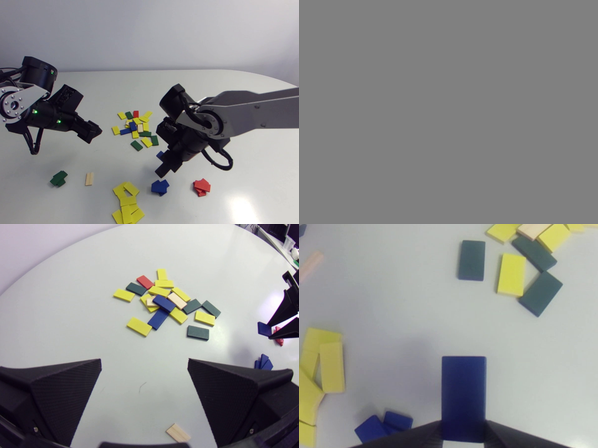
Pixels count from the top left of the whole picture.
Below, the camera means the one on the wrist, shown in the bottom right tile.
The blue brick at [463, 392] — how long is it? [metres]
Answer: I'd say 0.047 m.
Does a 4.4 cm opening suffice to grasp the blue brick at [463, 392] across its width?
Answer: yes
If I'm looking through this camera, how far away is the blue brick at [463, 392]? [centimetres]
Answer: 12.2 cm.
